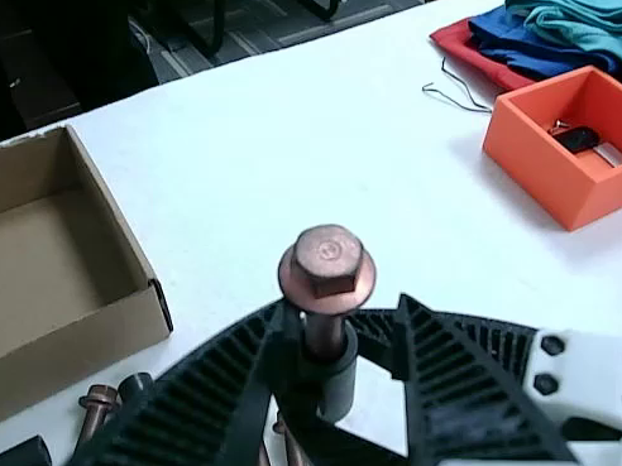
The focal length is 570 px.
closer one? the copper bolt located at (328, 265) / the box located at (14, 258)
copper bolt
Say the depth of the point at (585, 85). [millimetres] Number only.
467
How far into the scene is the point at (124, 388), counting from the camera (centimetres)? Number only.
32.1
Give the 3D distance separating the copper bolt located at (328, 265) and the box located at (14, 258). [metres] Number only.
0.343
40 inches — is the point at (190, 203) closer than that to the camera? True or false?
true
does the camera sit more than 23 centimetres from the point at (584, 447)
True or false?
false
